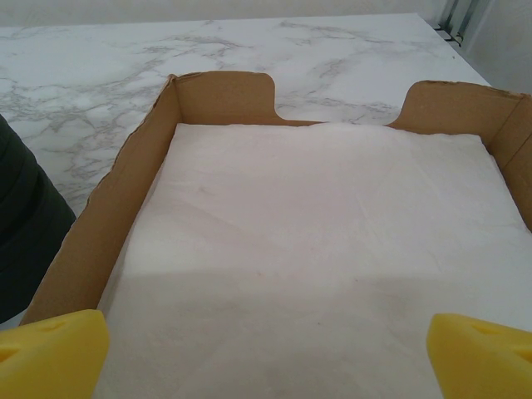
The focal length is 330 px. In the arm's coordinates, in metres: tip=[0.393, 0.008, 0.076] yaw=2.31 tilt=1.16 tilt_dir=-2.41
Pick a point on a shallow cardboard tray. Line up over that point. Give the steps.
Shallow cardboard tray: pixel (99, 224)
Spot straight below the gripper: (267, 366)
Gap right in the image ≈ -0.069 m
Gap up in the image ≈ 0.047 m
Image right, in the arm's axes = (cos(yaw), sin(yaw)) = (cos(2.31), sin(2.31)) = (-0.674, 0.739)
Image up, in the arm's axes = (-sin(yaw), cos(yaw)) = (-0.739, -0.674)
Move = gap right × image right + gap up × image up = -0.069 × (-0.674, 0.739) + 0.047 × (-0.739, -0.674) = (0.012, -0.083) m
Goal = tip + move = (0.393, 0.008) + (0.012, -0.083) = (0.405, -0.075) m
Distance to move = √(0.012² + (-0.083)²) = 0.084 m
Lined up already (within 0.02 m)? 0.084 ≥ 0.02, so no
